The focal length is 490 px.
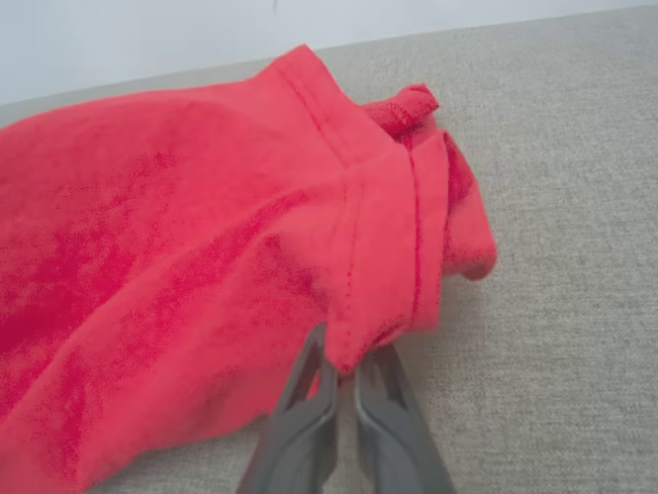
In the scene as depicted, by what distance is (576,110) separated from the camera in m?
0.225

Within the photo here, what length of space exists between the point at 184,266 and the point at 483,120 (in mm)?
159

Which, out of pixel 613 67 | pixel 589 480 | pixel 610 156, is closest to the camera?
pixel 589 480

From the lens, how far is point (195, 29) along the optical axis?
56.9 centimetres

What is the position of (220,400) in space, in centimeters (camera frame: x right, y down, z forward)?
(-3.0, 4.3, 13.4)

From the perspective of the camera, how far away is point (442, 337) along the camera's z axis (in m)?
0.144

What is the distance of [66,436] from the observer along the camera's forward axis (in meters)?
0.135

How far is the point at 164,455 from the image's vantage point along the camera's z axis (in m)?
0.140

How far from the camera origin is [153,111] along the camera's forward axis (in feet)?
0.577

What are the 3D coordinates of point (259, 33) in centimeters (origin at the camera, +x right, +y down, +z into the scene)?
(-7.1, -22.4, 56.1)

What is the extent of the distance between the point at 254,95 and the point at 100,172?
0.071 metres

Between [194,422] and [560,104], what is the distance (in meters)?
0.210

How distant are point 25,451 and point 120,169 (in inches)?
3.57

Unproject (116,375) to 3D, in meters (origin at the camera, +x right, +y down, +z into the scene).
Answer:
(-0.059, 0.036, 0.137)

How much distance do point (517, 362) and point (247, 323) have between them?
76mm

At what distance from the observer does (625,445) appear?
10.9cm

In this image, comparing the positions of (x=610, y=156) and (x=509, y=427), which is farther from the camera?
(x=610, y=156)

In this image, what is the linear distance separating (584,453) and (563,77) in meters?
0.207

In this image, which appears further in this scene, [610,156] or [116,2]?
[116,2]

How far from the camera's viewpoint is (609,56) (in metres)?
0.266

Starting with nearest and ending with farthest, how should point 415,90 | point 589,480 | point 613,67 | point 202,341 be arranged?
1. point 589,480
2. point 202,341
3. point 415,90
4. point 613,67

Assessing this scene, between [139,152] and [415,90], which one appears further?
[415,90]

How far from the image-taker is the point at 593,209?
6.73 inches
